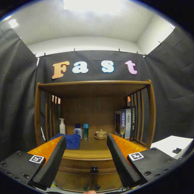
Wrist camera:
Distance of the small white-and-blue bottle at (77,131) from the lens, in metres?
about 0.573 metres

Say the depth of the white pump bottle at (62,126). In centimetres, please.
about 56.4 centimetres

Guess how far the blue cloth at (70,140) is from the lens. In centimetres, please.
about 40.0 centimetres

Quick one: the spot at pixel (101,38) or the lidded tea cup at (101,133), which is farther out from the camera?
the spot at pixel (101,38)

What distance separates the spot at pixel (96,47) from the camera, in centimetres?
about 165.0 centimetres

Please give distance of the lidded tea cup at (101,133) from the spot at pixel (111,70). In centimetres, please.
about 97.1 centimetres

